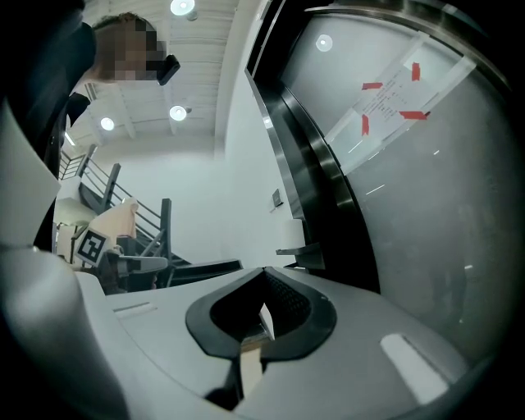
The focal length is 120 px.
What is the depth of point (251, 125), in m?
1.19
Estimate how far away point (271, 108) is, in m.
0.71
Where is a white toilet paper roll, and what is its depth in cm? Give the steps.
Location: (292, 239)
Edges: (282, 234), (303, 234)
Apparent size = 303 - 282 = 21 px
Real size ~ 7.8 cm
Depth = focal length * real size / apparent size = 120 * 7.8 / 21 = 44.6 cm
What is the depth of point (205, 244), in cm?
322.1
